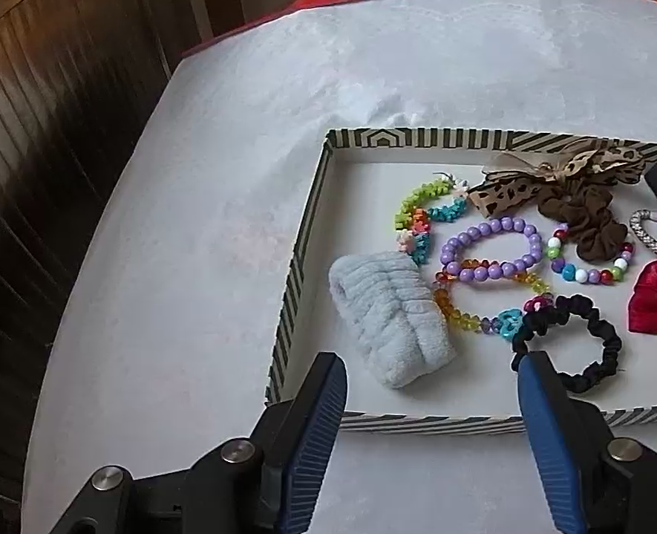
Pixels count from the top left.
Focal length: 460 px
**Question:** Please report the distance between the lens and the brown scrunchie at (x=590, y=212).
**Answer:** 28.5 centimeters

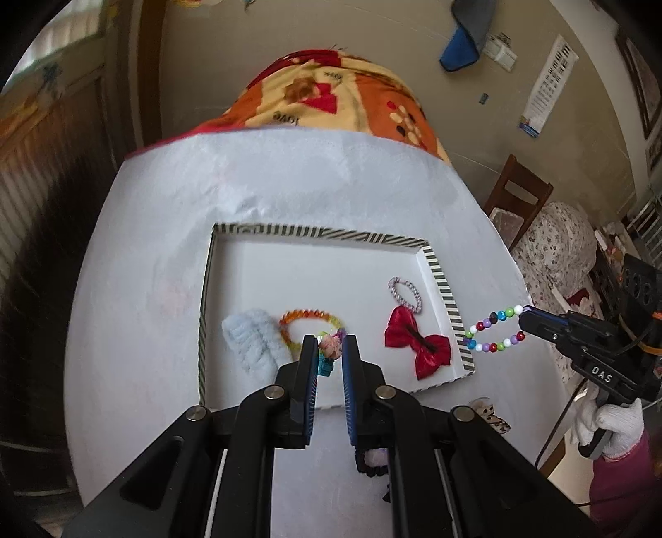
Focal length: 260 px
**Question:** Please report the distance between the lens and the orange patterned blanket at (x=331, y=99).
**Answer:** 45.2 centimeters

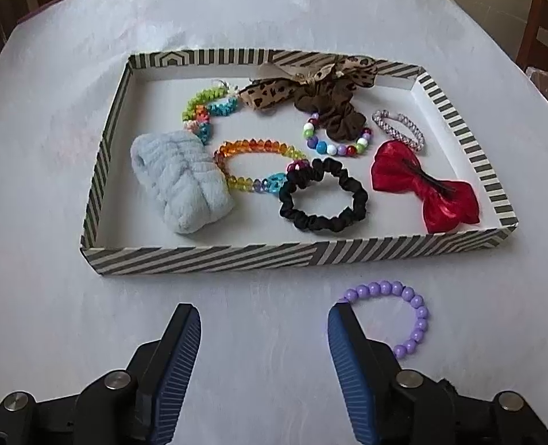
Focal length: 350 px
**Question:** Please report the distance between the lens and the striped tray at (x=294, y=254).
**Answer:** 22.1 centimeters

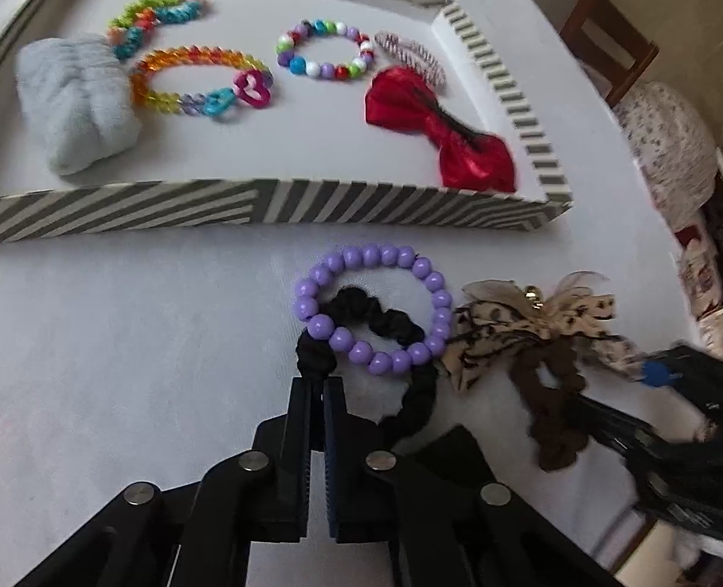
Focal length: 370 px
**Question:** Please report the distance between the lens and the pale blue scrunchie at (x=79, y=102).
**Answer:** 10.0 centimeters

